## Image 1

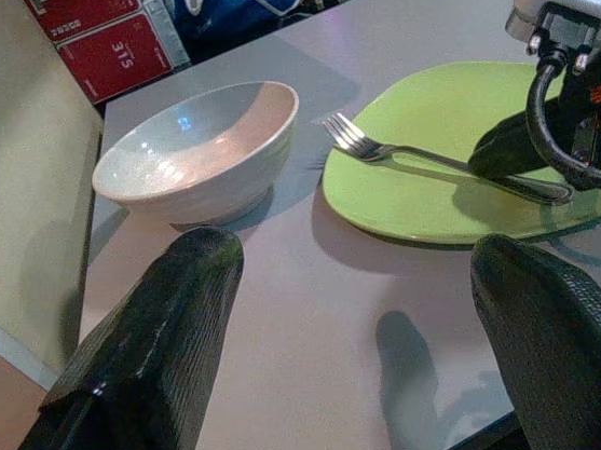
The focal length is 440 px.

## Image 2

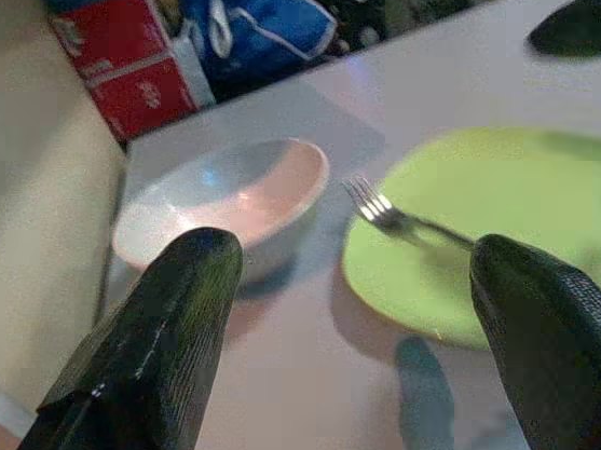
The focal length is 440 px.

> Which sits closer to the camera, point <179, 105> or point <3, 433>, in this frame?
point <3, 433>
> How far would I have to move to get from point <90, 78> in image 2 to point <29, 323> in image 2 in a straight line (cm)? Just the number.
50.2
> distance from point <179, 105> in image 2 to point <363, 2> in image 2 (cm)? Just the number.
50.3
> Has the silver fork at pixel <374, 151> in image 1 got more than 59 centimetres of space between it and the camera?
No
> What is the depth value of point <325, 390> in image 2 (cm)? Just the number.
23.7
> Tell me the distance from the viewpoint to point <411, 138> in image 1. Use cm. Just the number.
33.2
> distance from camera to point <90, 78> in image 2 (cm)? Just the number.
70.1
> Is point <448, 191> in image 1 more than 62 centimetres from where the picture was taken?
No
